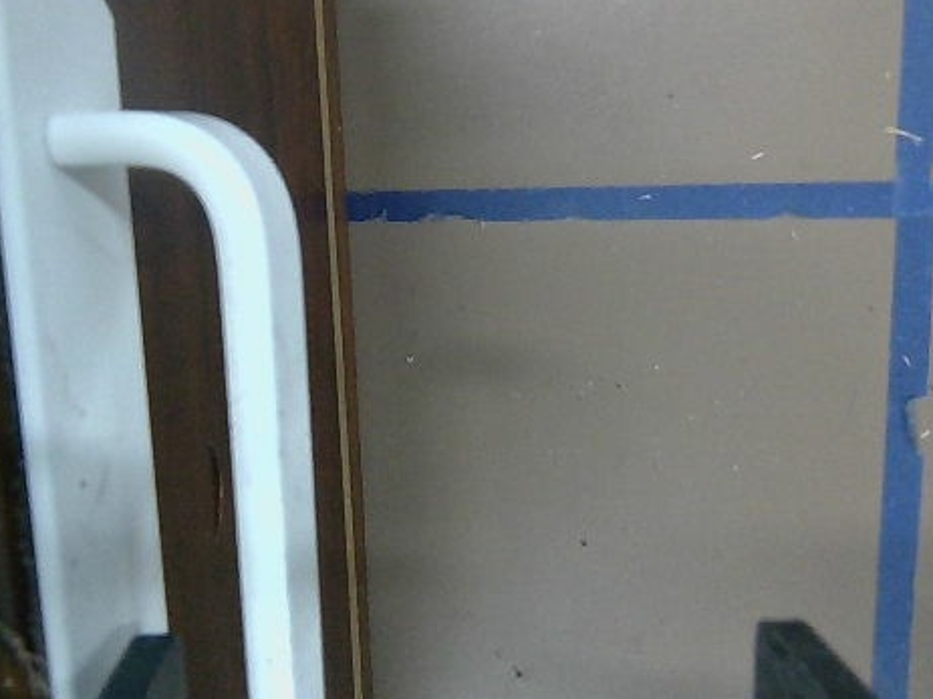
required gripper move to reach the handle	6 centimetres left, 8 centimetres up, 2 centimetres back.
